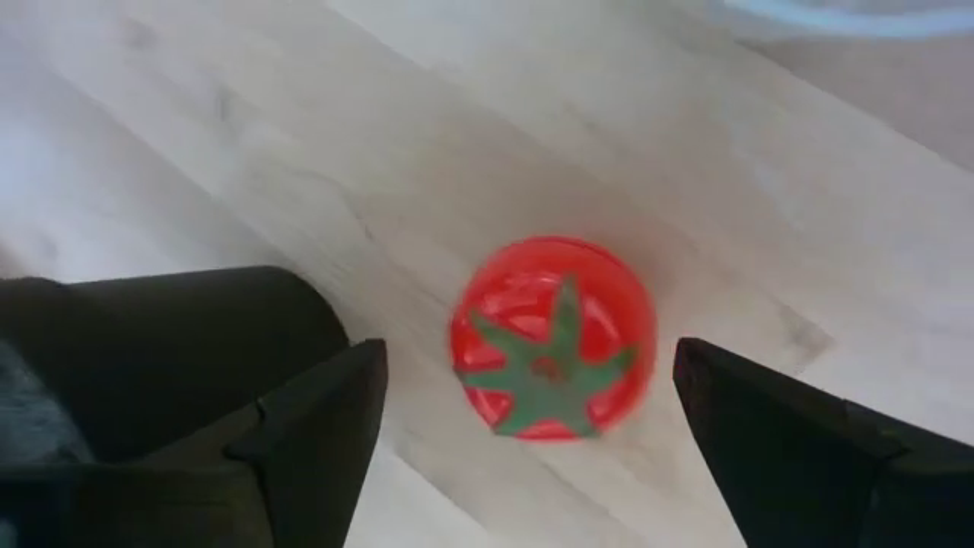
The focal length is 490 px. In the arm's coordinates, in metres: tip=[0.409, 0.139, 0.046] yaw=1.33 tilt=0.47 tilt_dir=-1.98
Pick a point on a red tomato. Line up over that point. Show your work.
Red tomato: at (512, 289)
Spot straight below the gripper: (548, 352)
Gap right in the image ≈ -0.010 m
Gap up in the image ≈ 0.013 m
Image right, in the arm's axes = (cos(yaw), sin(yaw)) = (cos(1.33), sin(1.33)) = (0.238, 0.971)
Image up, in the arm's axes = (-sin(yaw), cos(yaw)) = (-0.971, 0.238)
Move = gap right · image right + gap up · image up = -0.010 · (0.238, 0.971) + 0.013 · (-0.971, 0.238) = (-0.015, -0.007) m
Target = tip + move = (0.409, 0.139) + (-0.015, -0.007) = (0.394, 0.132) m
Length of the move = √((-0.015)² + (-0.007)²) = 0.017 m
Lined up before moving (within 0.02 m)? 0.017 < 0.02, so yes
